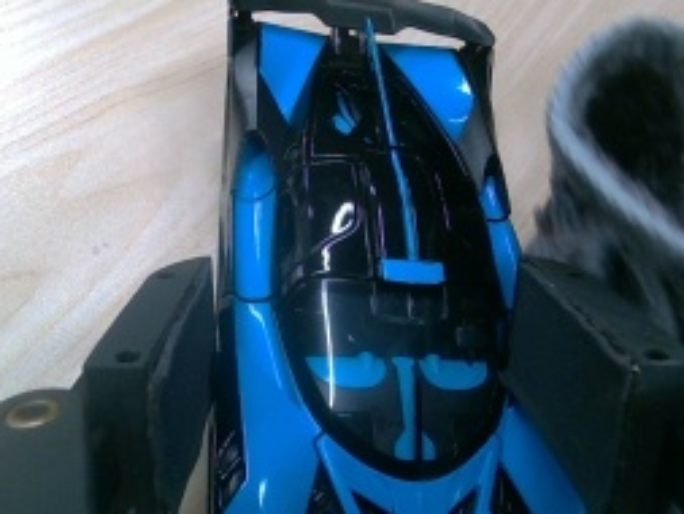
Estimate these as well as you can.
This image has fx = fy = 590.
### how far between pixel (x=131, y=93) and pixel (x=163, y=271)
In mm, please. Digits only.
90

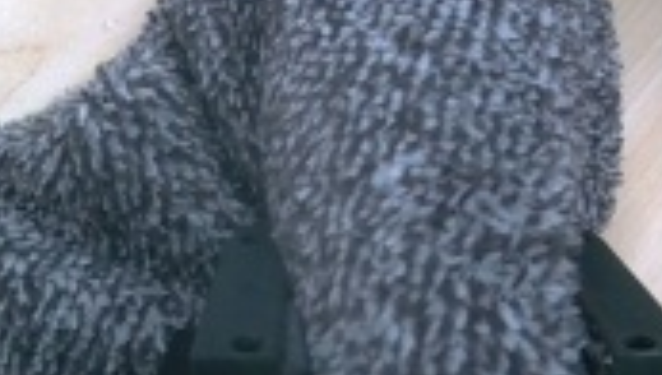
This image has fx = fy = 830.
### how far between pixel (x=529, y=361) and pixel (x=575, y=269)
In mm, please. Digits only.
14

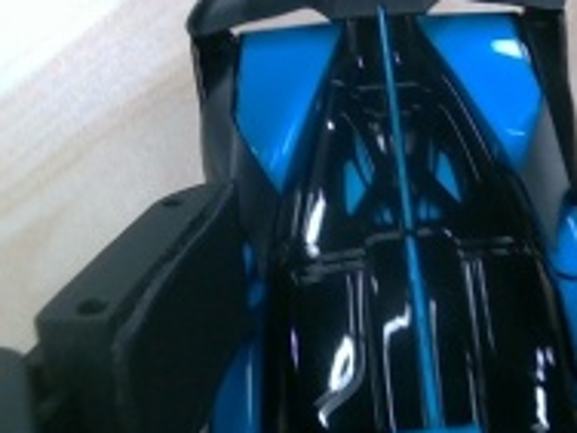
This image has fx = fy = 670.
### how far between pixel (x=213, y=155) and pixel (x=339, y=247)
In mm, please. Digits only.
31

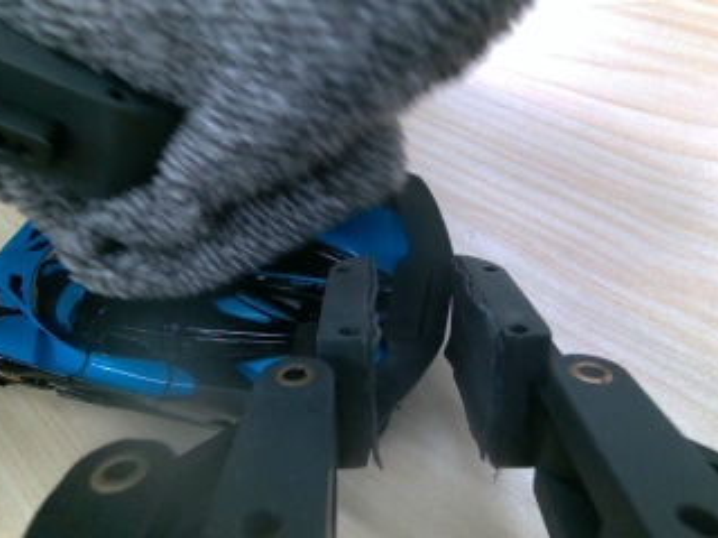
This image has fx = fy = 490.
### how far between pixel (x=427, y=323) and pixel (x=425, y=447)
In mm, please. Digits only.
46

